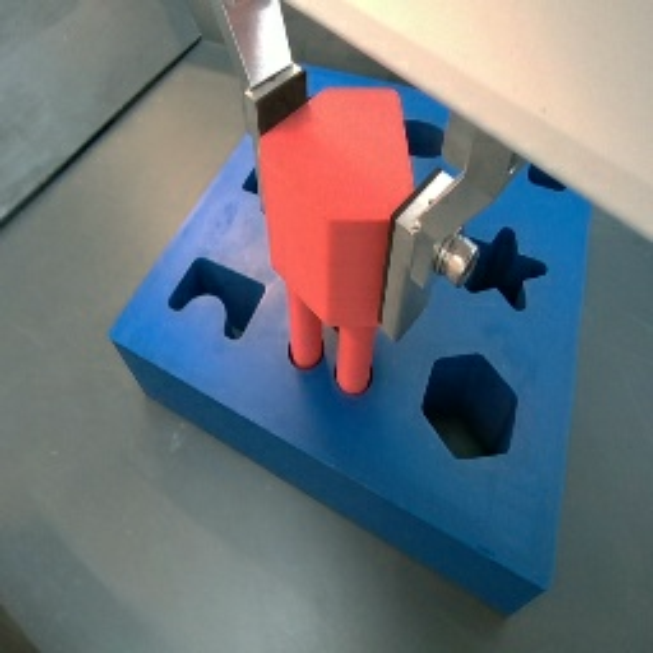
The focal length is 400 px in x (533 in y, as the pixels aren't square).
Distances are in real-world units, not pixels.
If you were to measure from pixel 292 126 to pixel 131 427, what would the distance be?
190 millimetres

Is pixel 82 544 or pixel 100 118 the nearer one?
pixel 82 544

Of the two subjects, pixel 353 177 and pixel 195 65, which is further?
pixel 195 65

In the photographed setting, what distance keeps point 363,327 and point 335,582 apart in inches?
4.50

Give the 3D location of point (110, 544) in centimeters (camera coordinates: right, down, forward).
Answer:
(-11.7, 9.2, 22.1)

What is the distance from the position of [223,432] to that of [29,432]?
0.14 metres

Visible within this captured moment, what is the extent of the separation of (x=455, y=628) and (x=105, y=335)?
0.26 metres

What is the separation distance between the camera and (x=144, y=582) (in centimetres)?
21.1

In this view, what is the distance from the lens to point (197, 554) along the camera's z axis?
0.21 m

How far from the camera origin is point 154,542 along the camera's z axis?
0.22 meters

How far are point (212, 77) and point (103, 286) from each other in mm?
225

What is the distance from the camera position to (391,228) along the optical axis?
11.7cm

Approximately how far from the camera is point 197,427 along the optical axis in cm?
24.9

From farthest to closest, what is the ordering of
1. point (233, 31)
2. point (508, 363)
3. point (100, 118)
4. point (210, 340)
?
1. point (100, 118)
2. point (210, 340)
3. point (508, 363)
4. point (233, 31)

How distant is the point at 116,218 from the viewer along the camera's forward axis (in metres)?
0.34

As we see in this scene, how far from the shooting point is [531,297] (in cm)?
20.9

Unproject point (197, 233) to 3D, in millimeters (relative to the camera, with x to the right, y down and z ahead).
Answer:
(-78, -45, 256)

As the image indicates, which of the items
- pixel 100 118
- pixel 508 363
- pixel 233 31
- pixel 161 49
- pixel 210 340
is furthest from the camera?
pixel 161 49

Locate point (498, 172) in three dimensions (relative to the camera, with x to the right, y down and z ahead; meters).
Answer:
(0.042, -0.027, 0.093)

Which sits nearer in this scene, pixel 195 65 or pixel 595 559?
pixel 595 559

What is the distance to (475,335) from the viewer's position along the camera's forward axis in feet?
0.66

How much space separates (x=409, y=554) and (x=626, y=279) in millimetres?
212

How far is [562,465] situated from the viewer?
6.59 inches
